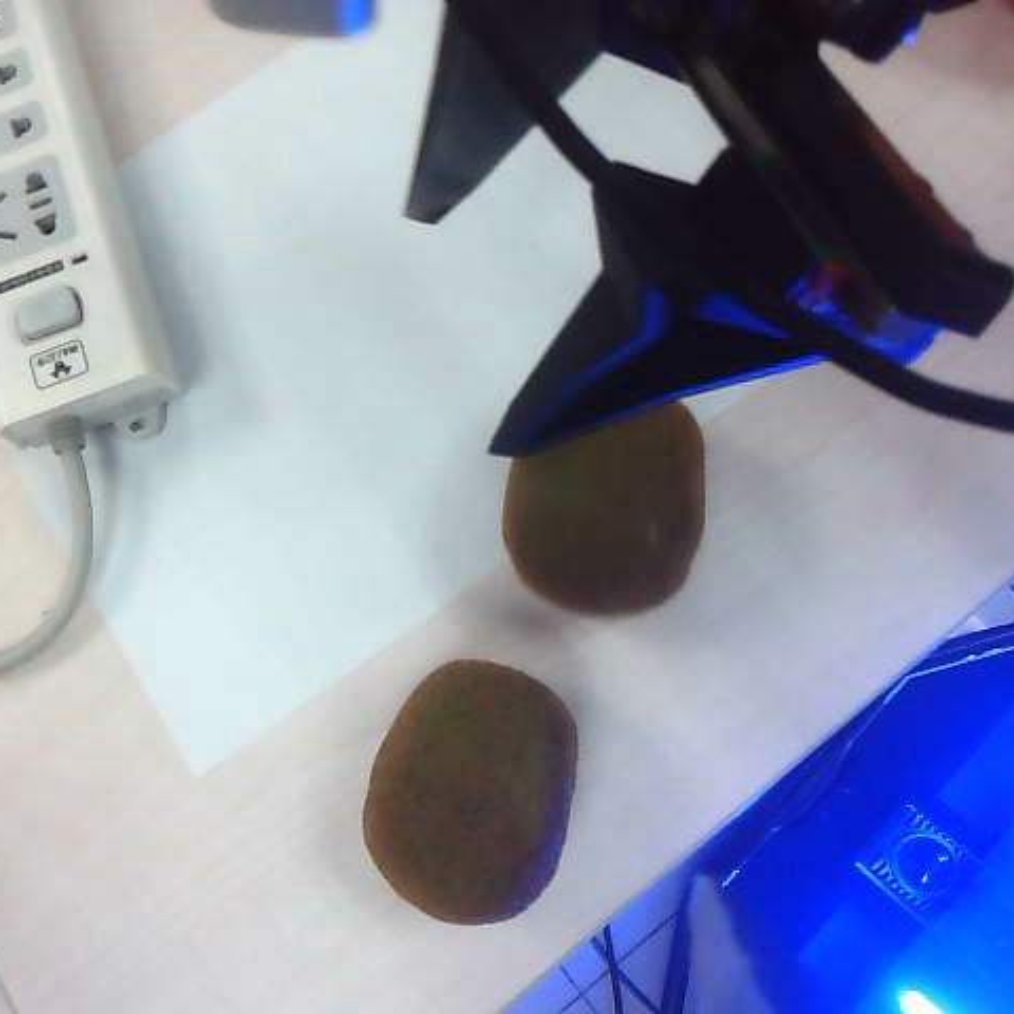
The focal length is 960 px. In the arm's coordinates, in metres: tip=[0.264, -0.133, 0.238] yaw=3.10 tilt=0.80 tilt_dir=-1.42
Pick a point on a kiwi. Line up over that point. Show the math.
Kiwi: pixel (474, 765)
Spot straight below the gripper: (493, 828)
Offset right in the image ~ -0.006 m
Offset up in the image ~ 0.016 m
Image right, in the arm's axes = (cos(yaw), sin(yaw)) = (cos(3.10), sin(3.10)) = (-0.999, 0.042)
Image up, in the arm's axes = (-sin(yaw), cos(yaw)) = (-0.042, -0.999)
Move = offset right * image right + offset up * image up = -0.006 * (-0.999, 0.042) + 0.016 * (-0.042, -0.999) = (0.005, -0.016) m
Goal = tip + move = (0.264, -0.133) + (0.005, -0.016) = (0.269, -0.149) m
Length of the move = sqrt(0.005**2 + (-0.016)**2) = 0.017 m
Lined up to begin with (within 0.02 m)? 0.017 < 0.02, so yes
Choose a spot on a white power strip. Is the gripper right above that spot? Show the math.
White power strip: pixel (70, 339)
Spot straight below the gripper: (493, 828)
Offset right in the image ~ -0.138 m
Offset up in the image ~ 0.148 m
Image right, in the arm's axes = (cos(yaw), sin(yaw)) = (cos(3.10), sin(3.10)) = (-0.999, 0.042)
Image up, in the arm's axes = (-sin(yaw), cos(yaw)) = (-0.042, -0.999)
Move = offset right * image right + offset up * image up = -0.138 * (-0.999, 0.042) + 0.148 * (-0.042, -0.999) = (0.132, -0.154) m
Goal = tip + move = (0.264, -0.133) + (0.132, -0.154) = (0.396, -0.287) m
Length of the move = sqrt(0.132**2 + (-0.154)**2) = 0.203 m
Lined up (within 0.02 m)? 0.203 >= 0.02, so no
